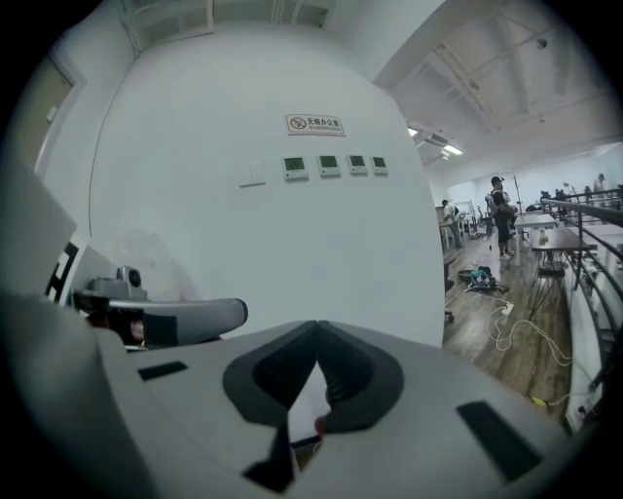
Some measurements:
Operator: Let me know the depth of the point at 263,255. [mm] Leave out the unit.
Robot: 453
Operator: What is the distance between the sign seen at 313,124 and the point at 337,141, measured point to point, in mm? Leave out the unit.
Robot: 124
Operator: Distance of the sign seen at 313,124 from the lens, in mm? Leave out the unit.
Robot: 503
